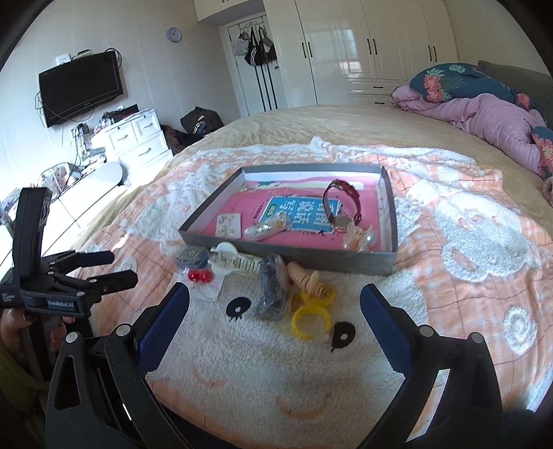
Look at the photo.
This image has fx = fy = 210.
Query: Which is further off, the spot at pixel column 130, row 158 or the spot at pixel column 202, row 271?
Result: spot at pixel column 130, row 158
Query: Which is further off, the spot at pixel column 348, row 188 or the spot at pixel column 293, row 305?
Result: spot at pixel column 348, row 188
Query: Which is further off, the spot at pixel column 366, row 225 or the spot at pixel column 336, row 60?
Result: spot at pixel column 336, row 60
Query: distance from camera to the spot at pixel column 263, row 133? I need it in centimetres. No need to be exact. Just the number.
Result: 89
